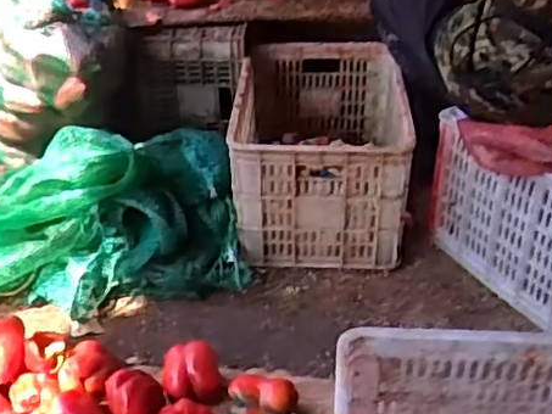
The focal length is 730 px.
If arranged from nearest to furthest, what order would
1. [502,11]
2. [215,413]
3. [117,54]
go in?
[215,413], [502,11], [117,54]

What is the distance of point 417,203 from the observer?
158.5 centimetres

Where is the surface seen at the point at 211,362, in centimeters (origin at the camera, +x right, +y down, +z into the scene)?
(-10.3, 24.8, 116.5)

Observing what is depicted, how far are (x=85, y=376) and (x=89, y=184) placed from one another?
1.319 feet

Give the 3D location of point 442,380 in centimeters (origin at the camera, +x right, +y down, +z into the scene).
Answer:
(21.8, 22.7, 96.1)

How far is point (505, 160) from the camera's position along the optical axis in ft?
4.24

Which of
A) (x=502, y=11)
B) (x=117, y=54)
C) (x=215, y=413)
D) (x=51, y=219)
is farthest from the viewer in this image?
(x=117, y=54)

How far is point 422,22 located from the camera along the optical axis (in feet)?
4.93

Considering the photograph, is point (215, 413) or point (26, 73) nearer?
point (215, 413)

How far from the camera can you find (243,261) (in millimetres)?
1452

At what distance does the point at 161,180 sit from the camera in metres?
1.56

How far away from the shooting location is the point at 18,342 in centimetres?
116.5

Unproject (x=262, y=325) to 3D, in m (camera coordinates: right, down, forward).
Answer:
(-0.025, 0.222, 1.365)

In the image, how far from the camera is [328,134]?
1.89 m

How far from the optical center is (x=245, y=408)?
1.11 meters

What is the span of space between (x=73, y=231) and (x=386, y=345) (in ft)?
2.35

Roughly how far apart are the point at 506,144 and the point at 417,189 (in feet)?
1.08

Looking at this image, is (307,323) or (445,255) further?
(445,255)

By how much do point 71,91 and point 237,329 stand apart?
2.033ft

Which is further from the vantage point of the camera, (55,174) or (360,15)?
(360,15)

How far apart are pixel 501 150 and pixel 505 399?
482 millimetres

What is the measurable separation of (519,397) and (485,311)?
393mm

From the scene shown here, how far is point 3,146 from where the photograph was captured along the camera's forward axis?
1.65 meters
